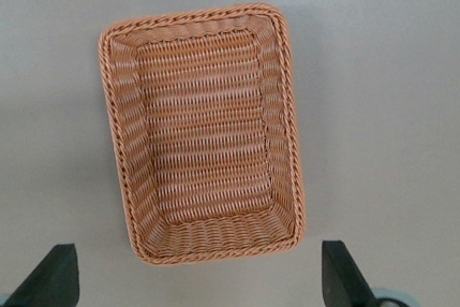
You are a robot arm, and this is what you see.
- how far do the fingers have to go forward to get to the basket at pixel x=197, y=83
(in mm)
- Roughly 435 millimetres.
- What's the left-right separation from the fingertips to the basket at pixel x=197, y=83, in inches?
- It's 1 inch left.
